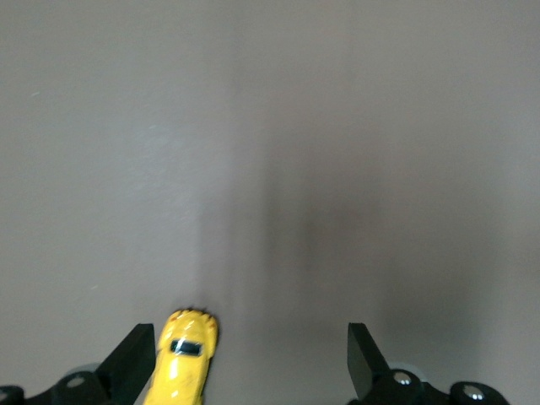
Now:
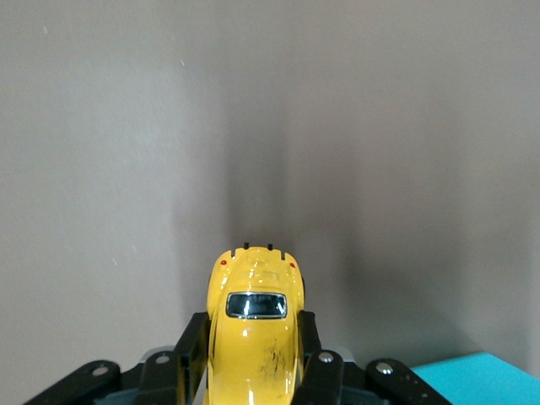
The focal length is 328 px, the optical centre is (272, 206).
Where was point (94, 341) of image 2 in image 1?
[52, 368]
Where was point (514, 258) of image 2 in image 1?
[467, 329]
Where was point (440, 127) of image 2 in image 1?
[397, 198]
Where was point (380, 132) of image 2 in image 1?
[338, 198]
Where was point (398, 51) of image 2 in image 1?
[360, 125]
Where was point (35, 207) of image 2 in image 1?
[13, 244]
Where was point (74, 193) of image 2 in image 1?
[49, 234]
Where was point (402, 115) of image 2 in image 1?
[360, 184]
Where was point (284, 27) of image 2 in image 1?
[252, 98]
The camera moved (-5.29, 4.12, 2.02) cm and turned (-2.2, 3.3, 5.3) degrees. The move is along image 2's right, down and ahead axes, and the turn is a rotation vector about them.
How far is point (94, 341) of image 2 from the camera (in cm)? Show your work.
Match in image 1: (52, 368)
Lens distortion: small
Without the rotation = (52, 368) rotated by (2.2, -3.3, -5.3) degrees = (44, 379)
Shift in x = 44 - 94 = -50 px
Pixels from centre = 44 - 272 = -228 px
Depth = (focal length * move right - pixels from centre * move ahead) / shift = (328 * (-5.29) - (-228) * 2.02) / (-50) = (-1735.12 - (-460.56)) / (-50) = -1274.56 / (-50) = 25.5 cm
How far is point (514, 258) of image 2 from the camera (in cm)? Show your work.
Match in image 1: (467, 329)
Lens distortion: small
Without the rotation = (467, 329) rotated by (2.2, -3.3, -5.3) degrees = (449, 294)
Shift in x = 449 - 514 = -65 px
Pixels from centre = 449 - 272 = 177 px
Depth = (focal length * move right - pixels from centre * move ahead) / shift = (328 * (-5.29) - 177 * 2.02) / (-65) = (-1735.12 - 357.54) / (-65) = -2092.66 / (-65) = 32.2 cm
